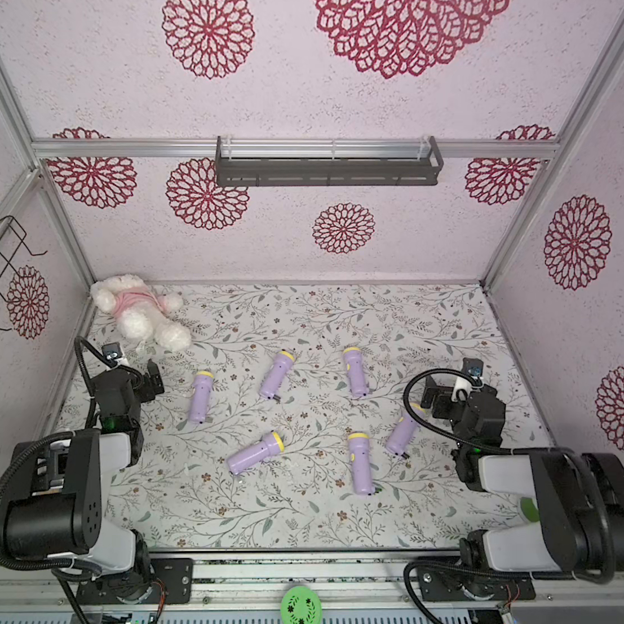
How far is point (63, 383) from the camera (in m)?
1.066
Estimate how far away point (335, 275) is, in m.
1.265
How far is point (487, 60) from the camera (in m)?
0.827
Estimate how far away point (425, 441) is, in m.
0.929
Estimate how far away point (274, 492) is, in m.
0.858
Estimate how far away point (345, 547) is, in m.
0.795
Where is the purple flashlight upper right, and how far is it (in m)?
(353, 357), 1.045 m
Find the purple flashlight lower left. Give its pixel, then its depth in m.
(274, 444), 0.886 m
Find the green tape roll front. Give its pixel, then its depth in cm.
(300, 605), 69.1 cm
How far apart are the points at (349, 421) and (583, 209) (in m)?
0.689
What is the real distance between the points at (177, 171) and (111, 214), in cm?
22.8
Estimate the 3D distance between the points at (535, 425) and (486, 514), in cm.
25.6
